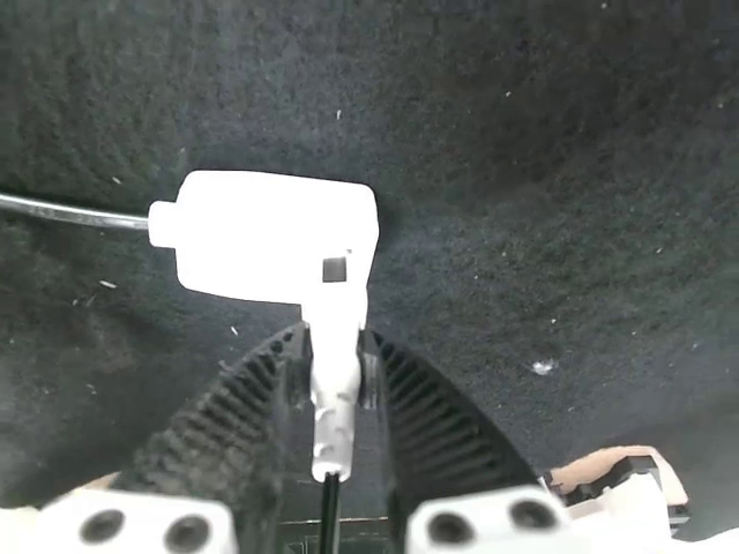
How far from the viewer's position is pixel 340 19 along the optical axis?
0.114m

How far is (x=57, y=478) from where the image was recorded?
0.217m

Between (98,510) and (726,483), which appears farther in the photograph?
(726,483)

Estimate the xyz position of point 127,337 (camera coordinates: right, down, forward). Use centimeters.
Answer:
(-7.5, 2.2, 16.8)

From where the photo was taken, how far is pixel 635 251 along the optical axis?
0.528ft

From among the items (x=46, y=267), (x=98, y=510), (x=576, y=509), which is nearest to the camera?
(x=98, y=510)

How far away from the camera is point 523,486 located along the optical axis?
8.2cm

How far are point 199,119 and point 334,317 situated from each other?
0.057 m

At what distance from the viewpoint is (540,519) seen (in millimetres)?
76

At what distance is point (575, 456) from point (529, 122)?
167 mm

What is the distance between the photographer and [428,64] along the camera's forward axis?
12.1 centimetres

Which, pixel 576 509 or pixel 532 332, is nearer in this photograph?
pixel 532 332

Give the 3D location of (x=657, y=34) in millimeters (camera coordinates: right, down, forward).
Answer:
(68, -54, 120)

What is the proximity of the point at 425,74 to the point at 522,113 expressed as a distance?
0.027m

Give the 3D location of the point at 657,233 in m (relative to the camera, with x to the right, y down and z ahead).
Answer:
(0.088, -0.010, 0.157)

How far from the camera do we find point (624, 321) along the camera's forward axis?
181 millimetres

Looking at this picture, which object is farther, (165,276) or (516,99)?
(165,276)

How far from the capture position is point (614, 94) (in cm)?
12.9

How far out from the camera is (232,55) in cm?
11.7

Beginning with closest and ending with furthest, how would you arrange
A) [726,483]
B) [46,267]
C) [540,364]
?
[46,267] → [540,364] → [726,483]

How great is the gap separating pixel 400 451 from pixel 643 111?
104mm

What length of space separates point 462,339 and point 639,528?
0.141 m
